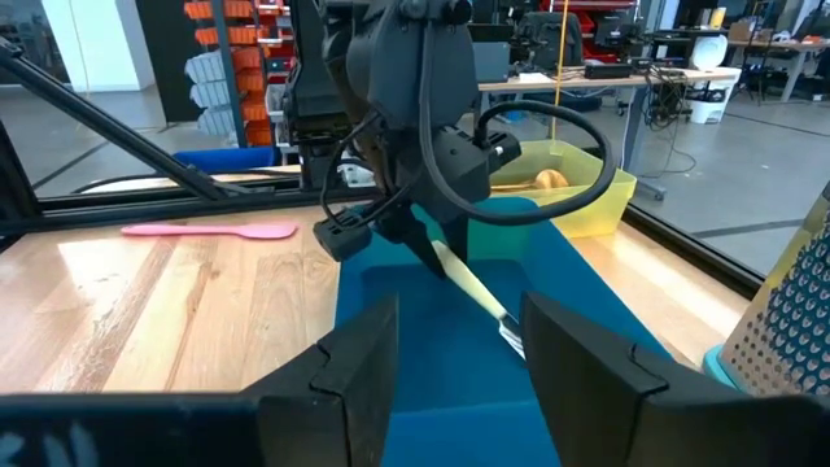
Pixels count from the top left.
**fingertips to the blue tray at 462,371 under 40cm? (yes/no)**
yes

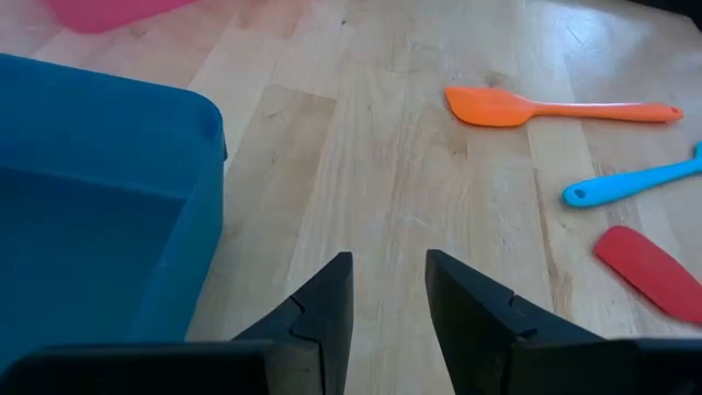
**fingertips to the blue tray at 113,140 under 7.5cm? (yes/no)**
no

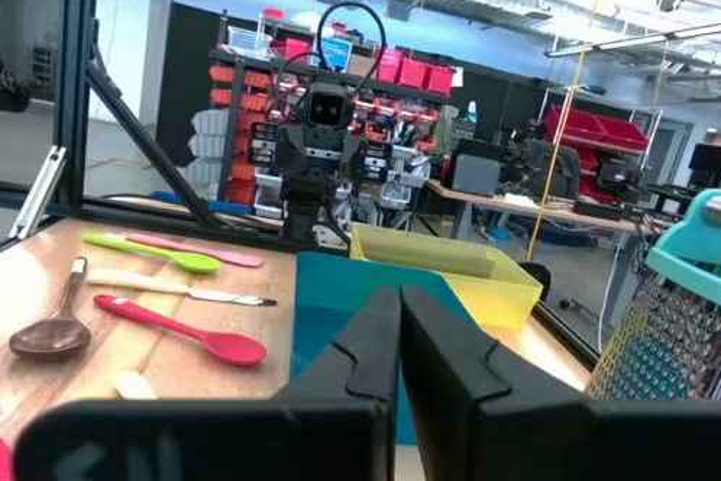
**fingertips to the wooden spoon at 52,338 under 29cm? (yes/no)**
no

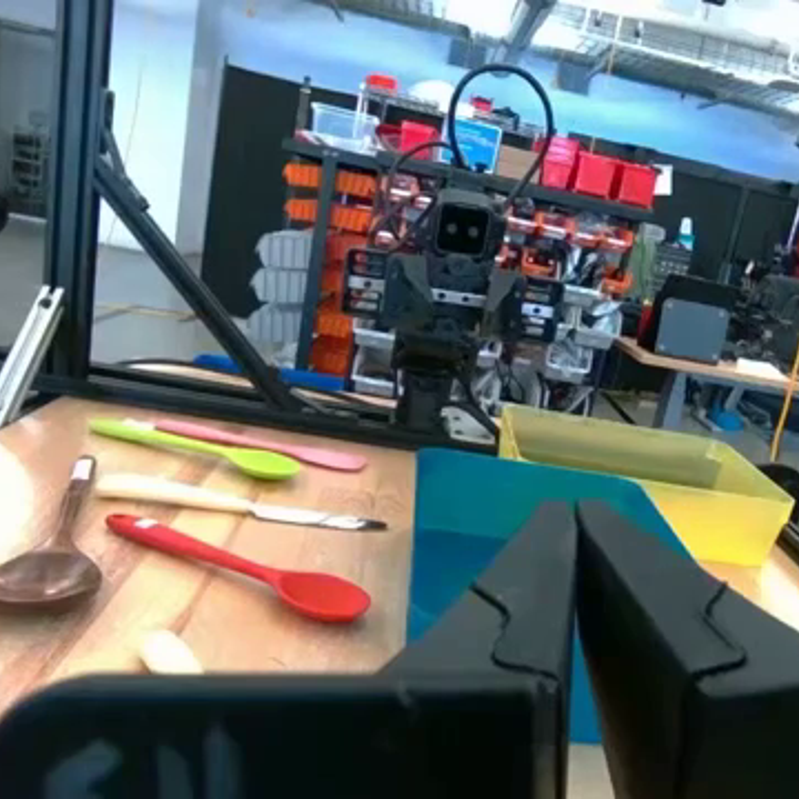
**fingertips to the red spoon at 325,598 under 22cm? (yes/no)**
no

